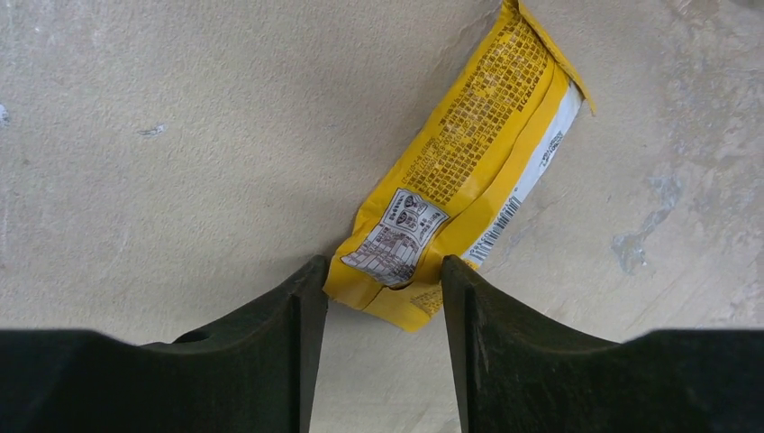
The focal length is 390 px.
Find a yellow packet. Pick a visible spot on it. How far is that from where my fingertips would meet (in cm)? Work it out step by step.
Where the fingertips would meet: at (385, 263), depth ≈ 15.0 cm
Yellow packet: at (477, 153), depth ≈ 13.5 cm
Forward = object depth - fingertip depth = 13.5 - 15.0 = -1.5 cm
Right of the fingertips ≈ 3.2 cm
Down from the fingertips ≈ -3.9 cm
Total distance = √(forward² + right² + down²) = √((-1.5)² + 3.2² + (-3.9)²) = 5.3 cm
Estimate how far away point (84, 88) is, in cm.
11.0
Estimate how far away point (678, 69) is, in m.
0.187
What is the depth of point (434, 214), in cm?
14.3
